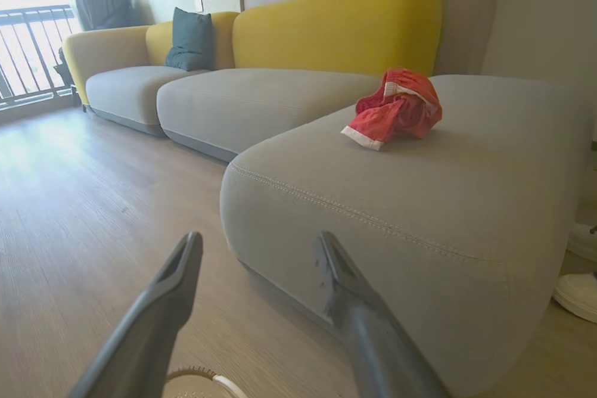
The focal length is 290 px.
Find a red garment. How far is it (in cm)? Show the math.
Pixel: (400, 109)
Edge pixels: (364, 146), (428, 80)
Span in the image = sqrt((428 - 364)^2 + (146 - 80)^2) = 92 px
Actual span ≈ 15.2 cm
Depth = focal length * actual span / span in the image = 290 * 15.2 / 92 = 47.9 cm
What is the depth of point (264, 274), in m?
0.62
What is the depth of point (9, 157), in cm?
176.7
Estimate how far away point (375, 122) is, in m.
0.49
